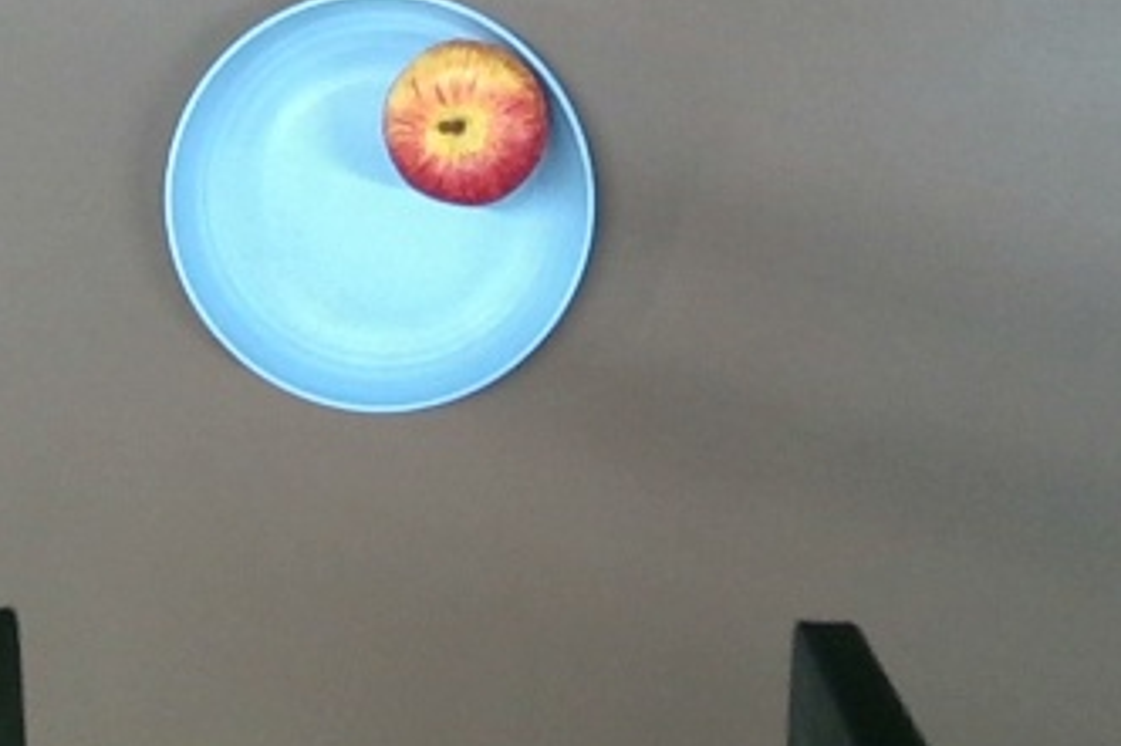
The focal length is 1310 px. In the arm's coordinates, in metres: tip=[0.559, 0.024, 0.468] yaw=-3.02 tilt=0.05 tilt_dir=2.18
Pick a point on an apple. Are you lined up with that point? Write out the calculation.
Apple: pixel (467, 102)
Spot straight below the gripper: (448, 207)
Offset right in the picture ≈ 0.011 m
Offset up in the picture ≈ 0.053 m
Picture right, in the arm's axes = (cos(yaw), sin(yaw)) = (cos(-3.02), sin(-3.02)) = (-0.993, -0.121)
Picture up, in the arm's axes = (-sin(yaw), cos(yaw)) = (0.121, -0.993)
Move = offset right × picture right + offset up × picture up = 0.011 × (-0.993, -0.121) + 0.053 × (0.121, -0.993) = (-0.005, -0.054) m
New position = tip + move = (0.559, 0.024) + (-0.005, -0.054) = (0.554, -0.030) m
Distance to move = √((-0.005)² + (-0.054)²) = 0.054 m
Lined up (within 0.02 m)? 0.054 ≥ 0.02, so no
